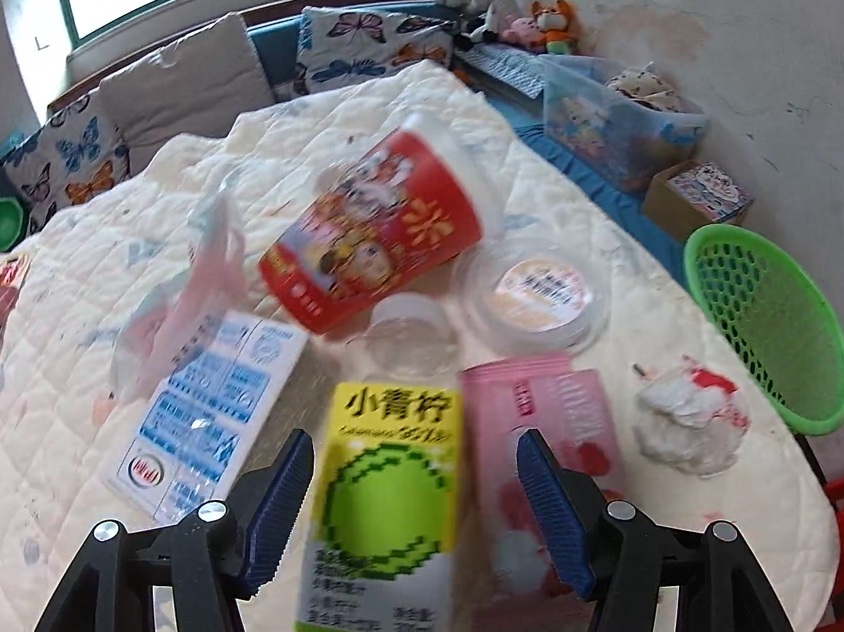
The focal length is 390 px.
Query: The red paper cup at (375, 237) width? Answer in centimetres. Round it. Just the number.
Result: 6
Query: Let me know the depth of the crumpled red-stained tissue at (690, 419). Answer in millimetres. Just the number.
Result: 137
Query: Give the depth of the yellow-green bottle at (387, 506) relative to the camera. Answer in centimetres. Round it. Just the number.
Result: 12
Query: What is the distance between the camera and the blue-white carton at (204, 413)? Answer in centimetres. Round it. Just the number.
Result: 15
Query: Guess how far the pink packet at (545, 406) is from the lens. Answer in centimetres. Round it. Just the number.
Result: 16
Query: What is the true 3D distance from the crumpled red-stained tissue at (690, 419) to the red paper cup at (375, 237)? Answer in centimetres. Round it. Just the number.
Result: 17
